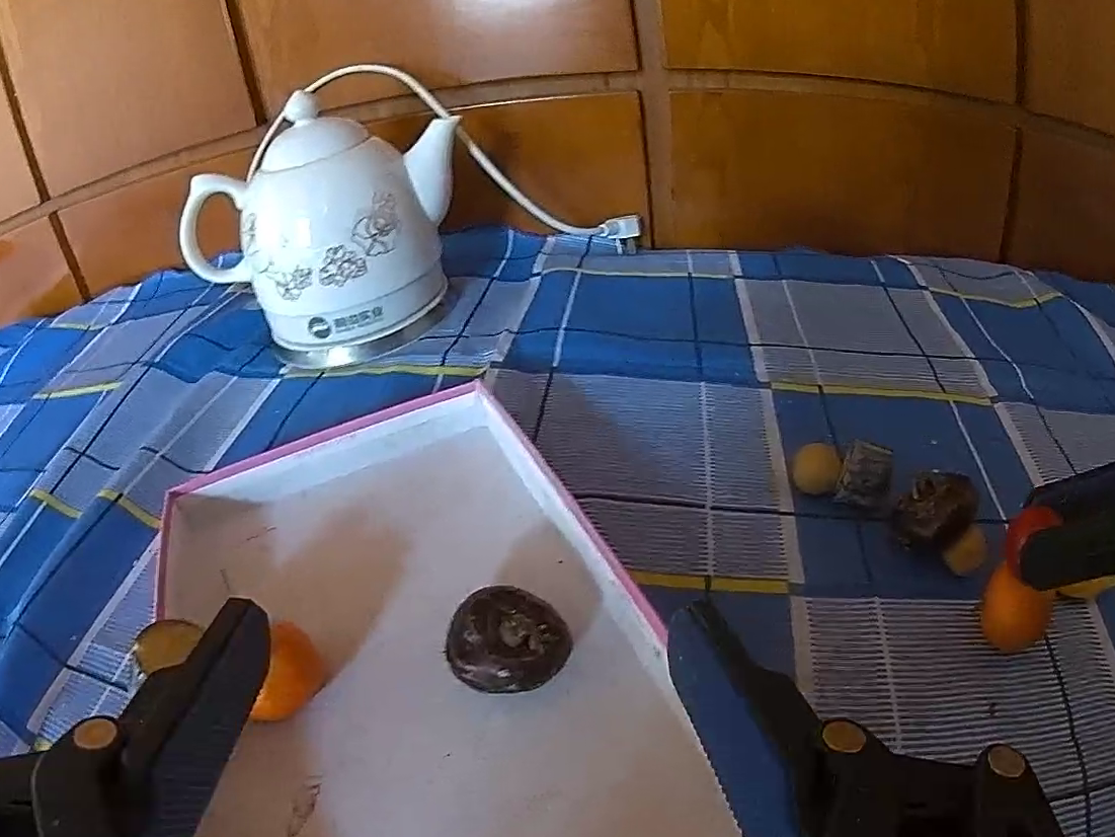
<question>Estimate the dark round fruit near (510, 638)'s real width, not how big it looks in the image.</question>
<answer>4.5 cm</answer>
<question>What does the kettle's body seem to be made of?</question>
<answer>It seems to be made of glazed white ceramic.</answer>
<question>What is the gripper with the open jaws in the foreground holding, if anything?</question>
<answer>Nothing</answer>
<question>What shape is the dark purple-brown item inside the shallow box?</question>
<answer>Round</answer>
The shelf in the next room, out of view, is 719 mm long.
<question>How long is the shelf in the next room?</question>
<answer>719 mm</answer>
